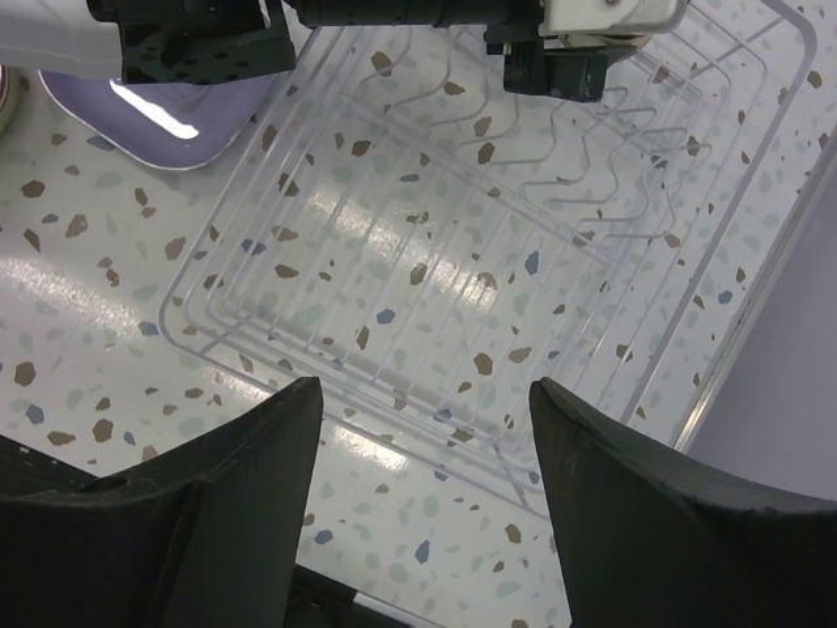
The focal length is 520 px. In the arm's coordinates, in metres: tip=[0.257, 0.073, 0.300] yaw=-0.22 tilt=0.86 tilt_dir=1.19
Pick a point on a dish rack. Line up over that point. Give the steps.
Dish rack: at (432, 262)
Spot straight below the gripper: (366, 334)
Offset right in the image ≈ 0.057 m
Offset up in the image ≈ 0.061 m
Image right, in the arm's axes = (cos(yaw), sin(yaw)) = (cos(-0.22), sin(-0.22)) = (0.976, -0.218)
Image up, in the arm's axes = (-sin(yaw), cos(yaw)) = (0.218, 0.976)
Move = offset right * image right + offset up * image up = 0.057 * (0.976, -0.218) + 0.061 * (0.218, 0.976) = (0.069, 0.047) m
Target = tip + move = (0.257, 0.073) + (0.069, 0.047) = (0.326, 0.120) m
Distance to move = sqrt(0.069^2 + 0.047^2) = 0.083 m
Lined up already (within 0.02 m)? 0.083 >= 0.02, so no
